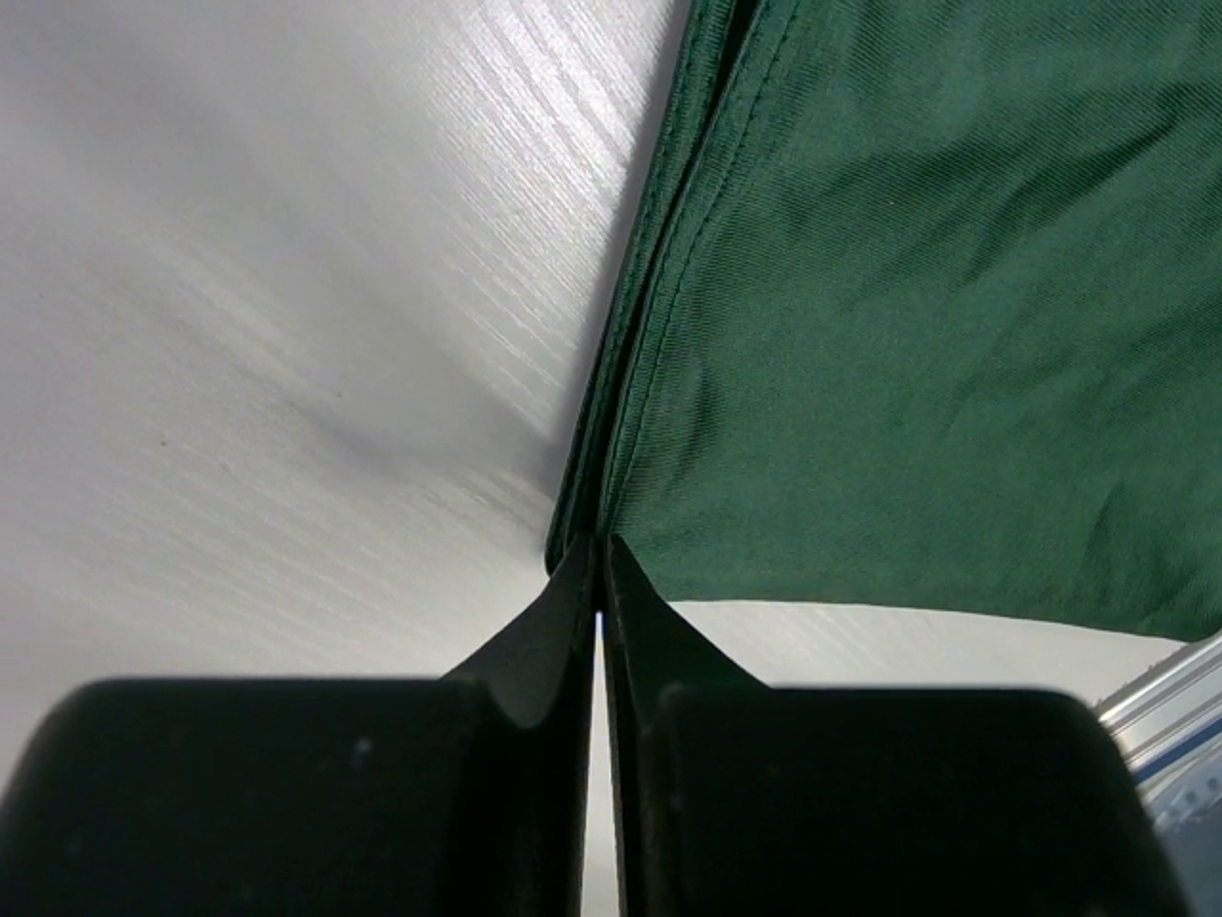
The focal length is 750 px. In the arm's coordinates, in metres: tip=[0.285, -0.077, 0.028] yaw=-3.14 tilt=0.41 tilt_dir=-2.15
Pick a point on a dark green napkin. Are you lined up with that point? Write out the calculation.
Dark green napkin: pixel (909, 367)
Going straight down, the gripper lands at: (578, 509)
Gap right in the picture ~ 0.075 m
Gap up in the picture ~ 0.025 m
Picture right, in the arm's axes = (cos(yaw), sin(yaw)) = (cos(-3.14), sin(-3.14)) = (-1.000, -0.002)
Picture up, in the arm's axes = (-sin(yaw), cos(yaw)) = (0.002, -1.000)
Move = gap right * picture right + gap up * picture up = 0.075 * (-1.000, -0.002) + 0.025 * (0.002, -1.000) = (-0.075, -0.025) m
Goal = tip + move = (0.285, -0.077) + (-0.075, -0.025) = (0.210, -0.102) m
Distance to move = sqrt((-0.075)**2 + (-0.025)**2) = 0.079 m
Lined up (within 0.02 m)? 0.079 >= 0.02, so no
